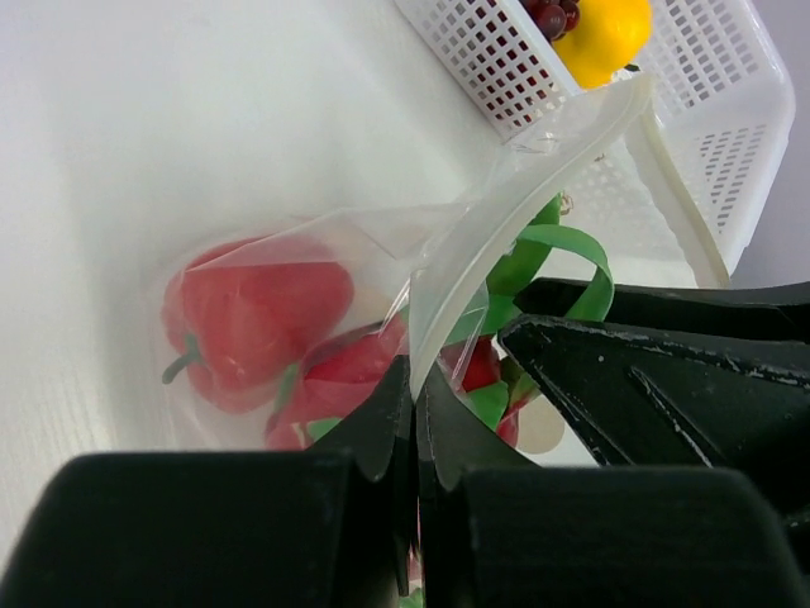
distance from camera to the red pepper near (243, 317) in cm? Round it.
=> The camera sees the red pepper near (243, 317) at a depth of 26 centimeters.
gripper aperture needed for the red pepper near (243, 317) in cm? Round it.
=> The width across the red pepper near (243, 317) works out to 11 centimeters.
